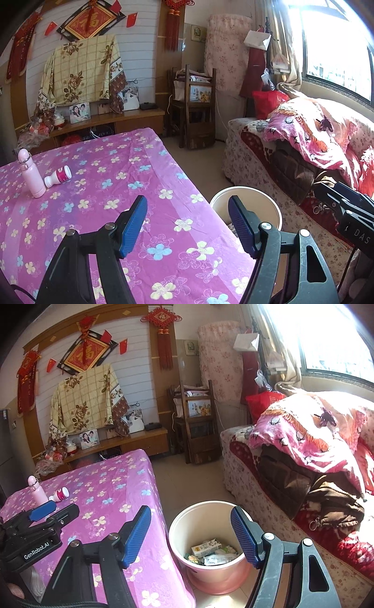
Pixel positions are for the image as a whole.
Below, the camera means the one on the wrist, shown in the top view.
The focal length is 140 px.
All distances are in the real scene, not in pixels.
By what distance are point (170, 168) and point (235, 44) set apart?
65.21 inches

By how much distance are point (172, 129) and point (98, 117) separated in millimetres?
941

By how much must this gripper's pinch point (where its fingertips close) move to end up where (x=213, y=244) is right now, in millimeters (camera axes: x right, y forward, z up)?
(53, 116, -132)

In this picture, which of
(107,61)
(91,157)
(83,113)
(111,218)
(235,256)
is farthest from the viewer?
(83,113)

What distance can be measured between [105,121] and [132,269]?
140.0 centimetres

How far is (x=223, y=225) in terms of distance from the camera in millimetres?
291

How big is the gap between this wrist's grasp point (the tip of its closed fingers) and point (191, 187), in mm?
271

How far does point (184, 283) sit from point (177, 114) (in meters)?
1.63

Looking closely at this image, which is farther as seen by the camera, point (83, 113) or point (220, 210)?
point (83, 113)

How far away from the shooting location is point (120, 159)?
20.11 inches

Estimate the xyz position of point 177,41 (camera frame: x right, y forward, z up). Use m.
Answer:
(-0.117, 1.346, 1.492)

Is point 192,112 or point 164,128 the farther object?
point 164,128

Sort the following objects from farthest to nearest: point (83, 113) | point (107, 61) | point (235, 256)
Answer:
point (83, 113) > point (107, 61) > point (235, 256)

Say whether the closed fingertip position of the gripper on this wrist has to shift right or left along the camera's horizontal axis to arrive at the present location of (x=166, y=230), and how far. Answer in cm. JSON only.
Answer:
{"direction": "left", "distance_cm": 4.2}

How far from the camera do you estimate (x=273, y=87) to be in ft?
3.34

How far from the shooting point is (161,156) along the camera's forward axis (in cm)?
54.5

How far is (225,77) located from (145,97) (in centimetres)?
99.3

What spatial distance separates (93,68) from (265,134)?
1.65 meters

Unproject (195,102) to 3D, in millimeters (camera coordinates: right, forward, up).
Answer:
(95, 1435, 624)

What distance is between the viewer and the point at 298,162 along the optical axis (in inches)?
21.07

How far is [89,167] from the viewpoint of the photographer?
449 mm

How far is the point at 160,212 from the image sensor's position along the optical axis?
315 mm

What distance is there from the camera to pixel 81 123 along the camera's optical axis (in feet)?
3.78

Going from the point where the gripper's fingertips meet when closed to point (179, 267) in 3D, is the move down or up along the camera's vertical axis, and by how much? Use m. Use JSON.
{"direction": "down", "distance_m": 0.153}

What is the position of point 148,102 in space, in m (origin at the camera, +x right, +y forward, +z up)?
(-0.474, 1.638, 0.728)

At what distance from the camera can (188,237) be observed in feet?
0.86

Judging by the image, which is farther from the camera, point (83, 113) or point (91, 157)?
point (83, 113)
